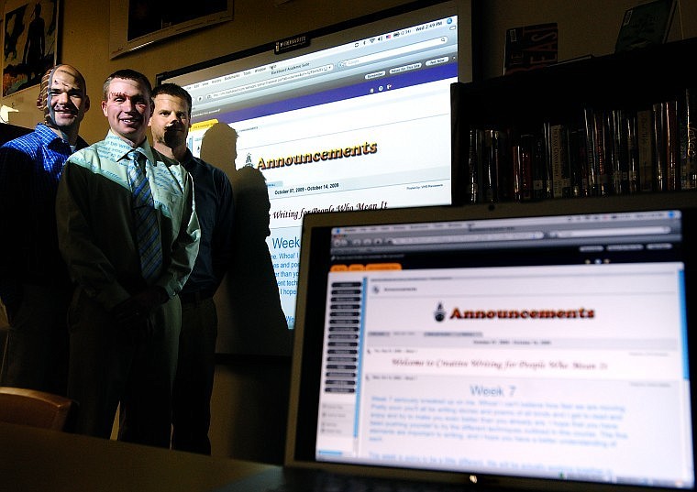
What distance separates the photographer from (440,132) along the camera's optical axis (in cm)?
211

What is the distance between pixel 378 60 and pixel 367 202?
0.52 metres

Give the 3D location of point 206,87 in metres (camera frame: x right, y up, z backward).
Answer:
(-0.64, 0.72, -2.82)

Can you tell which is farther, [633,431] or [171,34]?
[171,34]

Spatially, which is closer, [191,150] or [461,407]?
[461,407]

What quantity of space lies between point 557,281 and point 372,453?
0.80ft

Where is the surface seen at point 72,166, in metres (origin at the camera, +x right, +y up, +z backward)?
(-0.95, 0.28, -2.16)

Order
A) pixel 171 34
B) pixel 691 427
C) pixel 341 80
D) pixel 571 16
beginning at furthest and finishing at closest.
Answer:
pixel 171 34, pixel 341 80, pixel 571 16, pixel 691 427

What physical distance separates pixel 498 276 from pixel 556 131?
1.06 metres

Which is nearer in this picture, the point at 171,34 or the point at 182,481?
the point at 182,481

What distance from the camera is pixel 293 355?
667 millimetres

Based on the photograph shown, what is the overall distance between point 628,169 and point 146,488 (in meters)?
1.27

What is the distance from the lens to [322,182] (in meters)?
2.40

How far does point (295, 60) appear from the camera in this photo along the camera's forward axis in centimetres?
255

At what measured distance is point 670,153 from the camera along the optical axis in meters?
1.40

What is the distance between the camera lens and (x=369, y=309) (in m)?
0.65

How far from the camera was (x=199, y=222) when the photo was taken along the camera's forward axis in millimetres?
2500

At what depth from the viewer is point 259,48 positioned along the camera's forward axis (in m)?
2.65

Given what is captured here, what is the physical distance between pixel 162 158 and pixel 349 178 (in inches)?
29.7

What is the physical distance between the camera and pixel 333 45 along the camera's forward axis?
7.97 ft

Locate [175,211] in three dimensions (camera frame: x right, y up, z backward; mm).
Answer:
(-628, 127, -2271)

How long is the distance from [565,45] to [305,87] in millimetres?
1005

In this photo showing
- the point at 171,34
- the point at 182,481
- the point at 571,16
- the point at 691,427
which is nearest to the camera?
the point at 691,427
